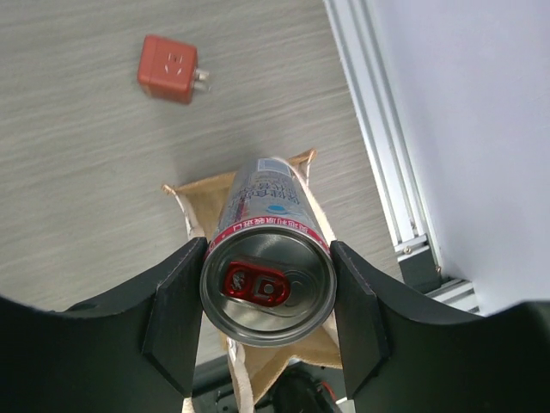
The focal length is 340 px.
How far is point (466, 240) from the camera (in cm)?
49.8
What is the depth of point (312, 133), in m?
0.465
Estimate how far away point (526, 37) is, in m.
0.322
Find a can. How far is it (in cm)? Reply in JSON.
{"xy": [268, 275], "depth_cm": 12.3}
